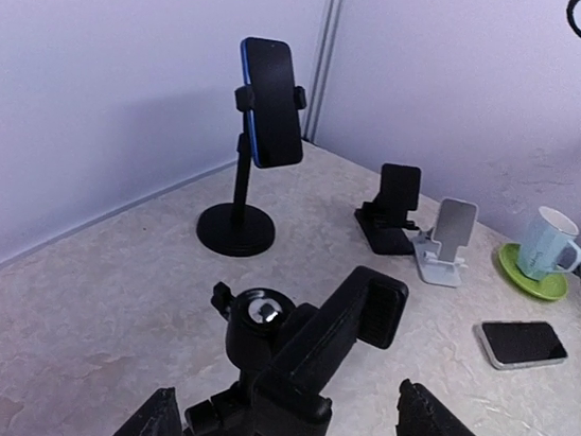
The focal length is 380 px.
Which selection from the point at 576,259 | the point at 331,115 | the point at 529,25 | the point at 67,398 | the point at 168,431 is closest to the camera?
the point at 168,431

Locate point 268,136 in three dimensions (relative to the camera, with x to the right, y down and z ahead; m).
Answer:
(-0.023, -0.088, 0.398)

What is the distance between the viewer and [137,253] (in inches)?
18.22

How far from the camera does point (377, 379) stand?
0.364 metres

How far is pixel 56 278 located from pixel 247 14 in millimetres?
521

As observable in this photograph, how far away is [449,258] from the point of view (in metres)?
0.519

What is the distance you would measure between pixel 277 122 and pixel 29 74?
0.306 meters

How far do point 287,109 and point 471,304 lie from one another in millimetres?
369

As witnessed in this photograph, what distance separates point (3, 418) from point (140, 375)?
0.482 feet

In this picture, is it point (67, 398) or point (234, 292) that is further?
point (234, 292)

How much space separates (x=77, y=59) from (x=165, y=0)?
15.5 cm

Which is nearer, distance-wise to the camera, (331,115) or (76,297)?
(76,297)

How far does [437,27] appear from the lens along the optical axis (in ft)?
2.219

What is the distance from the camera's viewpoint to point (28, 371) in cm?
28.4

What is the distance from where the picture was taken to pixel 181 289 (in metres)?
0.427

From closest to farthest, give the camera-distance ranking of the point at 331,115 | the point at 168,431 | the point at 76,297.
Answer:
the point at 168,431 → the point at 76,297 → the point at 331,115

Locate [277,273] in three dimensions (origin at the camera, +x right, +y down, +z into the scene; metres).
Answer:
(-0.017, 0.071, 0.480)

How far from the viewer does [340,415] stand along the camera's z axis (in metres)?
0.322

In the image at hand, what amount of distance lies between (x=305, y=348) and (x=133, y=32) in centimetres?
48.9

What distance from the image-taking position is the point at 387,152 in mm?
849

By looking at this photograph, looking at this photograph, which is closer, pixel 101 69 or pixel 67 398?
pixel 67 398

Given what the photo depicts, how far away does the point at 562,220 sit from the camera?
532mm

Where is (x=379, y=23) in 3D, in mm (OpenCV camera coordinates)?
(198, -433, 746)
